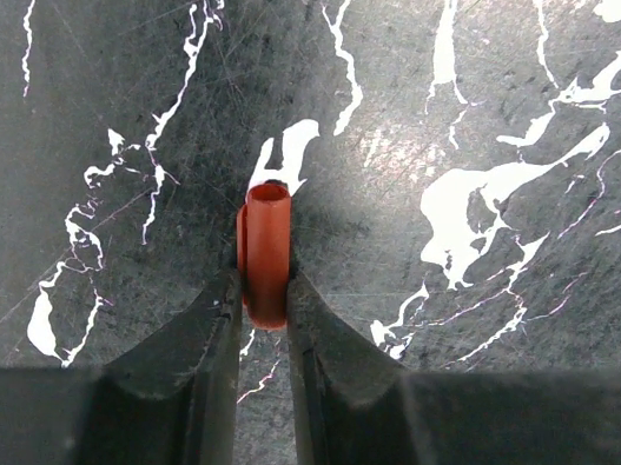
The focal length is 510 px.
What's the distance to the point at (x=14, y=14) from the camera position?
Depth: 10.5 centimeters.

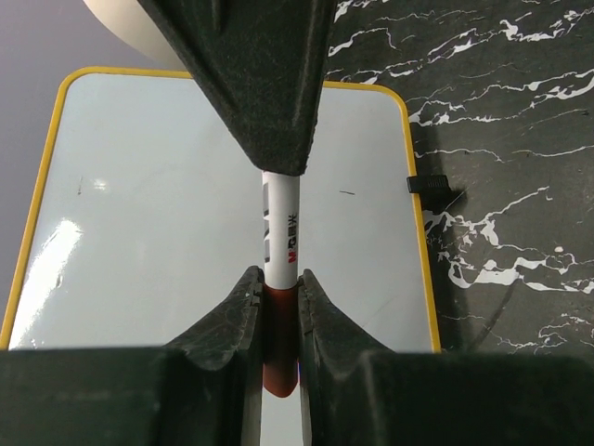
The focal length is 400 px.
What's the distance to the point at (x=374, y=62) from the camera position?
Depth: 42.0 centimeters.

